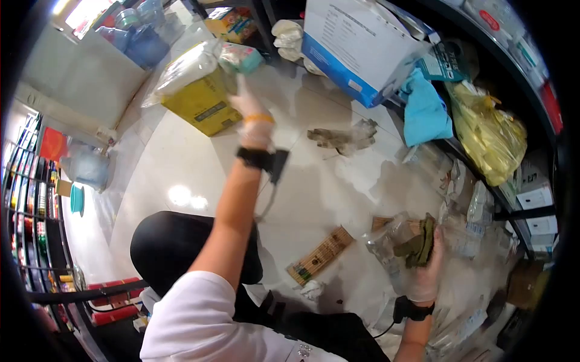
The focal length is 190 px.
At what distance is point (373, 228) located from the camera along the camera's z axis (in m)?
0.544

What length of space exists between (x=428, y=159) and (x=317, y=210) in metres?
0.442

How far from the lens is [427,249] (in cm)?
26.7

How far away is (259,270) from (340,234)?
0.316m

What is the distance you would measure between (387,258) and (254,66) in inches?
33.94

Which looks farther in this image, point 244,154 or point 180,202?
point 180,202

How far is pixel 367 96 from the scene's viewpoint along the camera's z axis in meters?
0.411

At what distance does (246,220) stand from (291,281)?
39.1cm

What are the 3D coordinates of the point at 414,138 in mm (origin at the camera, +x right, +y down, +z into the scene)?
(440, -128, 506)

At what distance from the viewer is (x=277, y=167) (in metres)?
0.365

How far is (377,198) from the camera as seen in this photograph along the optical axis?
565 millimetres

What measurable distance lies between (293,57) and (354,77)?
10.44 inches

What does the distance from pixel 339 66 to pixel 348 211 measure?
45.6 cm

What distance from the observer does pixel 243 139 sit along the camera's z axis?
337 millimetres

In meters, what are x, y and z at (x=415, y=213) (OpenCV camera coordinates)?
(0.442, 0.126, 0.505)

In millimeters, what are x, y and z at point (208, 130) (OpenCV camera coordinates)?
(-327, -198, 726)

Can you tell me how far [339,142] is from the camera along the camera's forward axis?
2.042ft

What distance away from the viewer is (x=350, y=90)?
0.443 meters

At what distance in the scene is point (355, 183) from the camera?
1.962 feet
